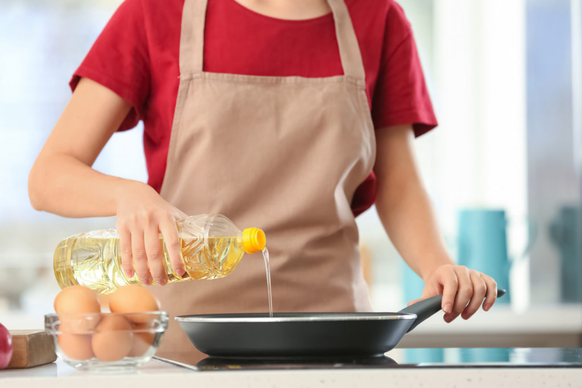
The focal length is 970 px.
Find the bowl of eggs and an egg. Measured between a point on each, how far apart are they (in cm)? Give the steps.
Bowl of eggs: pixel (106, 329), depth ≈ 100.1 cm
Egg: pixel (134, 301), depth ≈ 106.1 cm
Difference across the image ≈ 2.8 cm
Depth difference = 106.1 − 100.1 = 6.0 cm
Straight-line distance = √(difference across the image² + depth difference²) = √(2.8² + 6.0²) = 6.6 cm
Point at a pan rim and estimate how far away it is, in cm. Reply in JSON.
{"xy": [294, 319], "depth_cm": 100.9}
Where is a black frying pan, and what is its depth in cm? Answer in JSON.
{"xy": [305, 332], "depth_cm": 102.4}
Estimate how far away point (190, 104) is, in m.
1.563
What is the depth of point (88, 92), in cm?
153.7
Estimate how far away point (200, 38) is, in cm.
158.6
